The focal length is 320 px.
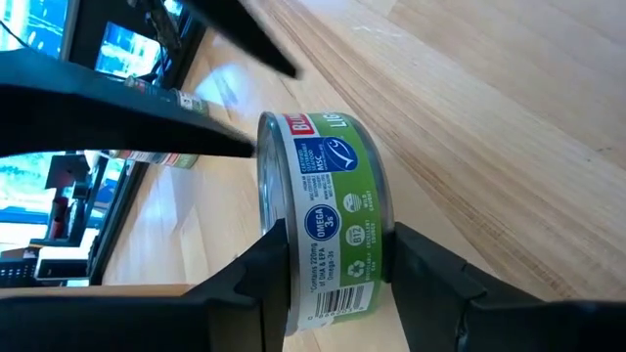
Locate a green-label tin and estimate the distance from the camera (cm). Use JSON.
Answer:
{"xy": [328, 211], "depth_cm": 9.1}

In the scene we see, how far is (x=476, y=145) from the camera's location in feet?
0.391

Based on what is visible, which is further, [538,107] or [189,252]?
[189,252]

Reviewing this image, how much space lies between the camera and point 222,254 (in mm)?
257

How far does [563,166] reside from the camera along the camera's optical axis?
0.319 ft

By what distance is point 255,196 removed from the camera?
235mm

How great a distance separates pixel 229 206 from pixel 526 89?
0.719ft

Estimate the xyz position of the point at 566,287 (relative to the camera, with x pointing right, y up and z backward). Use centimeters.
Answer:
(7.3, -3.2, -9.1)

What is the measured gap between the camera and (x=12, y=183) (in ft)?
8.959

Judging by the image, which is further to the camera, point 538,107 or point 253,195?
point 253,195

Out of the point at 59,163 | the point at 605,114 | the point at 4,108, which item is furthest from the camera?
the point at 59,163

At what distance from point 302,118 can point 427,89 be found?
0.065 metres

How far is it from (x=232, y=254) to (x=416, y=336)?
0.623 feet

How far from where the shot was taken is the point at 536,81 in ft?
0.354

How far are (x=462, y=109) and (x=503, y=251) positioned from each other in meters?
0.057

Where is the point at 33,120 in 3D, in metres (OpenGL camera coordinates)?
(-0.065, 0.014, -0.073)

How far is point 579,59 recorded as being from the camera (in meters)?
0.100

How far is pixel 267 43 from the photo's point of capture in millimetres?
93
